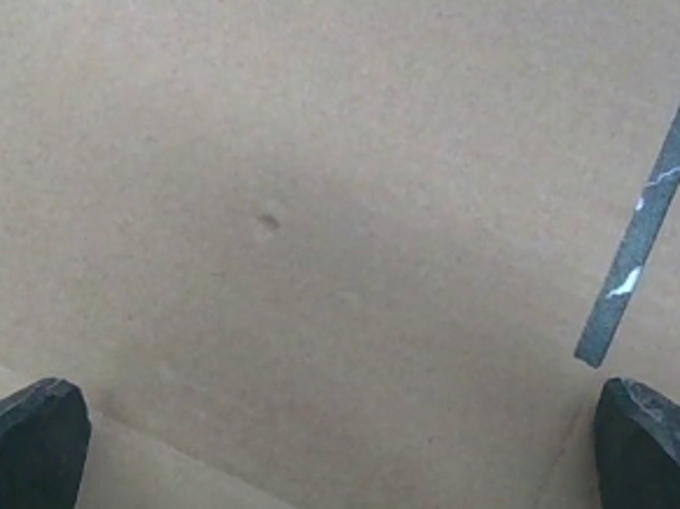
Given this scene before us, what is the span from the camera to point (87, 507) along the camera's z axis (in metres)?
0.166

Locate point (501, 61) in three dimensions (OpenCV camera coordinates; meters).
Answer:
(0.026, -0.031, 0.161)

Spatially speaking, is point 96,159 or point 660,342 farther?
point 96,159

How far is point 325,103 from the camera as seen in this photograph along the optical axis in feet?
0.545

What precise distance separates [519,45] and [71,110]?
0.248 ft

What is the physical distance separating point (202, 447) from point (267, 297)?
26 millimetres

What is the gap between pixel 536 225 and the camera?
6.20 inches

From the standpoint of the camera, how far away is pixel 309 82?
0.167 meters

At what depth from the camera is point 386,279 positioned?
16.1 cm

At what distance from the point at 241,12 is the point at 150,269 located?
0.148 ft

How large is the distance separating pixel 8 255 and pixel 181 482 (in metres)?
0.048

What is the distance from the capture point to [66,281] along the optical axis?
17.1 cm

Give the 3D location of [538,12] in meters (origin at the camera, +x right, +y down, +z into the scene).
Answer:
(0.032, -0.038, 0.161)

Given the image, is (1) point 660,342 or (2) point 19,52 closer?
(1) point 660,342

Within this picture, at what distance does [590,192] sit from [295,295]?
4.9 centimetres

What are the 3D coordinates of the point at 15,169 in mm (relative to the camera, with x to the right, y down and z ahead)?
(-55, -14, 175)

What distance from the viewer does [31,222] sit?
0.173m

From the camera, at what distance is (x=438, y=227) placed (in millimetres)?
160

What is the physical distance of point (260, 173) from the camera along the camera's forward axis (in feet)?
0.547

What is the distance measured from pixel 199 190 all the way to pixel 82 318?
2.9cm
